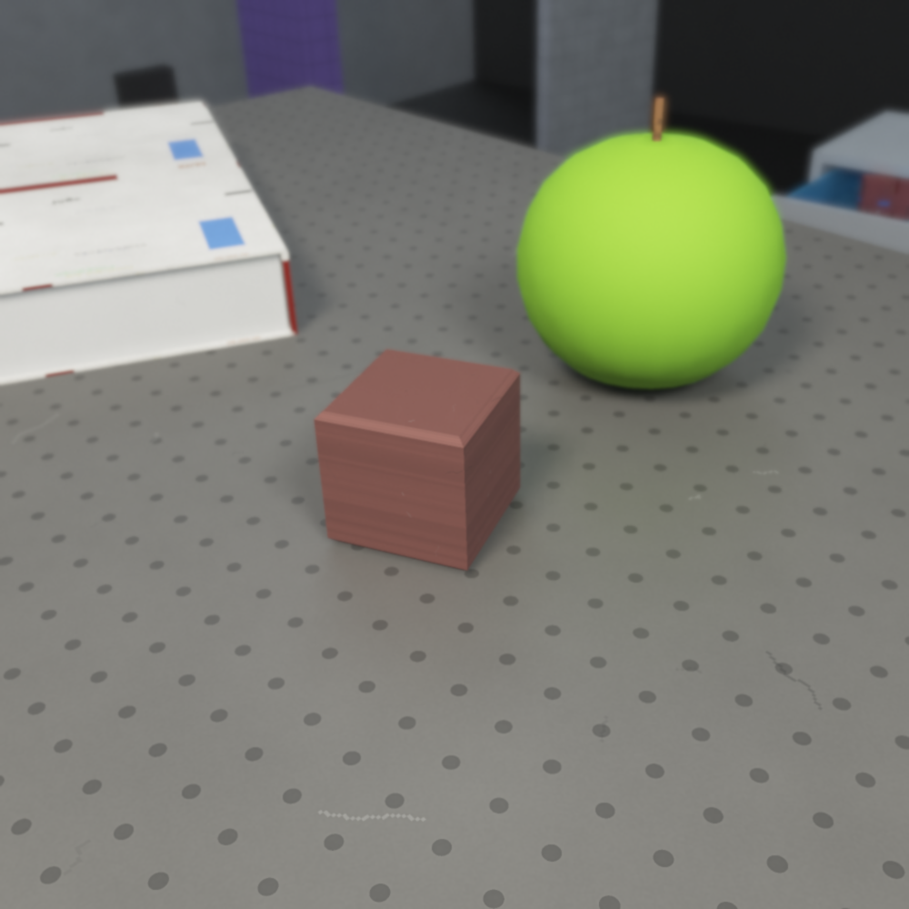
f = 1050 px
straight-line distance the spot at (744, 614) to the block @ (421, 456): 3 inches.
camera range to the block @ (421, 456): 8 inches.
distance from camera to the spot at (534, 720): 7 inches.
camera distance difference the spot at (736, 45) vs the spot at (331, 464): 131 inches.
camera range gap the spot at (425, 23) over the spot at (524, 485): 148 inches.
